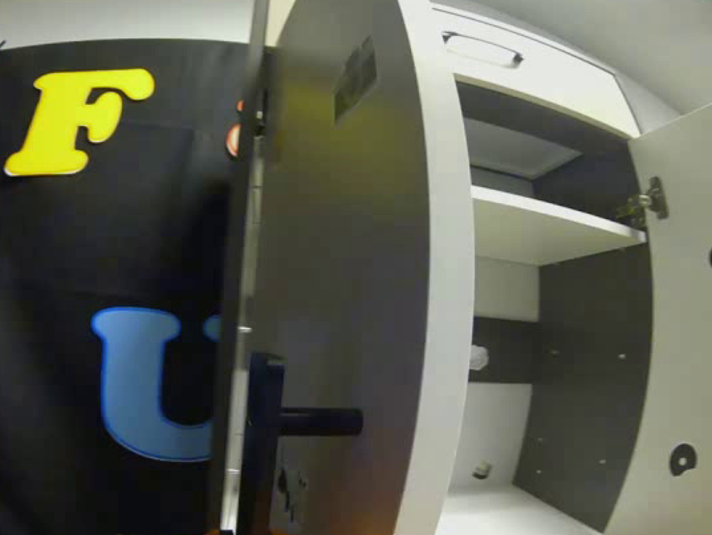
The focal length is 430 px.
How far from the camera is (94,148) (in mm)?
313

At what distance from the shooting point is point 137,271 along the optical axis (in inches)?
12.22

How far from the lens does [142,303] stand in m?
0.31

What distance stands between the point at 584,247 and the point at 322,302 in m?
0.21

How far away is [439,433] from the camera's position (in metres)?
0.09

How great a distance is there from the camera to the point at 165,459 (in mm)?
291

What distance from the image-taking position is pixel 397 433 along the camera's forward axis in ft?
0.29

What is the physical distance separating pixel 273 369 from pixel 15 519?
0.38 metres

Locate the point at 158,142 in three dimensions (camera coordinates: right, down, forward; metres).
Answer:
(-0.162, -0.130, 0.334)

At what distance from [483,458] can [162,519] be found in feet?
0.91

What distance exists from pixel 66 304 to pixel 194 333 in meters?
0.11

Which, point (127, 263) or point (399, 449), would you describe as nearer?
point (399, 449)

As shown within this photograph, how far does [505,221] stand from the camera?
228 millimetres

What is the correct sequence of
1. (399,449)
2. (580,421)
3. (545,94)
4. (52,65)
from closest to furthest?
(399,449), (545,94), (580,421), (52,65)

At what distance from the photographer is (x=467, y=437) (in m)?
0.30

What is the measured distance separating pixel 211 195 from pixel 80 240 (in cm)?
11.8

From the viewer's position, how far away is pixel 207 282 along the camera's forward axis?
327mm

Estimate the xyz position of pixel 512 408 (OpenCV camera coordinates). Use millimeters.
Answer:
(131, 118, 312)

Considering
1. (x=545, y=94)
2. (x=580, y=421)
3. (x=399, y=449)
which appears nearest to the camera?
(x=399, y=449)

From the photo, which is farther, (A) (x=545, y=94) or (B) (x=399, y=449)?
(A) (x=545, y=94)

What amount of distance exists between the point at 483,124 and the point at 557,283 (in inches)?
5.72

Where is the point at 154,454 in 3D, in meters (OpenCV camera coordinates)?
(-0.159, 0.170, 0.289)
